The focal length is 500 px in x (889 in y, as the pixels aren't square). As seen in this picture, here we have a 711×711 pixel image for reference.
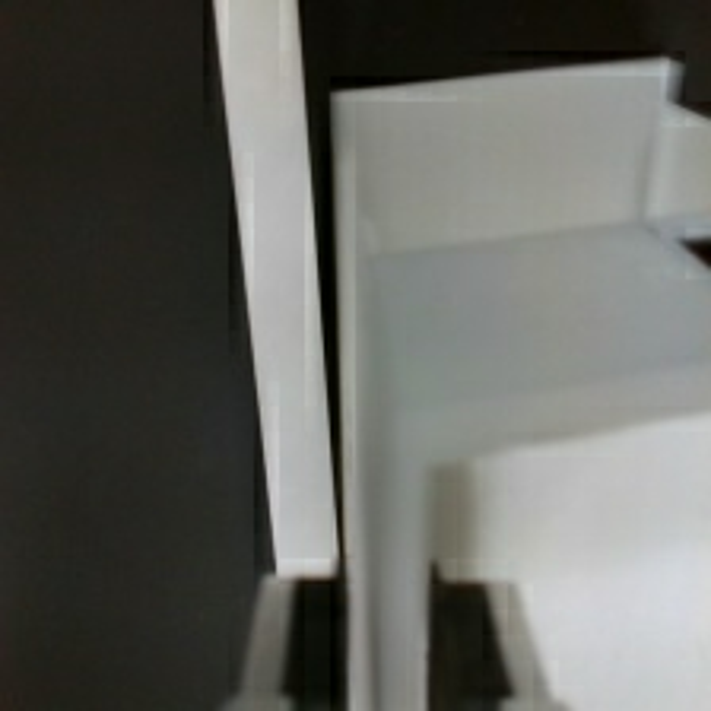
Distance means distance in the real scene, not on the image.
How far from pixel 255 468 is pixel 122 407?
4.7cm

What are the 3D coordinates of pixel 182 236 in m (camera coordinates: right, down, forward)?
(-0.058, -0.021, 0.164)

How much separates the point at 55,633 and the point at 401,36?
179 millimetres

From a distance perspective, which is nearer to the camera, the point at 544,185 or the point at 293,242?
the point at 544,185

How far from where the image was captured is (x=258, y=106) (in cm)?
13.3

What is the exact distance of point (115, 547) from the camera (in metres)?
0.188

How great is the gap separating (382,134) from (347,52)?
0.174ft

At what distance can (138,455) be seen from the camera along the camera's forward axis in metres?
0.180

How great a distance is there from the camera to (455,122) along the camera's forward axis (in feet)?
0.352

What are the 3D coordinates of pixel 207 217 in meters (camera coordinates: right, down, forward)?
(-0.050, -0.024, 0.164)

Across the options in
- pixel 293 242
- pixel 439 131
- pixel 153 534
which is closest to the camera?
pixel 439 131

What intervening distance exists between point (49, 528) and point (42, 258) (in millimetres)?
58

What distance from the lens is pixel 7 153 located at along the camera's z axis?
153 millimetres

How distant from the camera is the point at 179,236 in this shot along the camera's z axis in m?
0.164

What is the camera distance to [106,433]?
177 millimetres

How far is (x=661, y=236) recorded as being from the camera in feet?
0.371

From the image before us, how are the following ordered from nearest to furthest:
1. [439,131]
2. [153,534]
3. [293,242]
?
[439,131] → [293,242] → [153,534]

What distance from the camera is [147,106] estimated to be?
0.154 meters

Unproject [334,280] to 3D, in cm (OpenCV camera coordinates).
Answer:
(-0.5, -0.8, 10.6)

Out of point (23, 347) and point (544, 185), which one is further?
point (23, 347)

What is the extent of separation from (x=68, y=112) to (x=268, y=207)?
0.066 m

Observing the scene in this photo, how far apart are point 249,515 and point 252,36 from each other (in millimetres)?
103
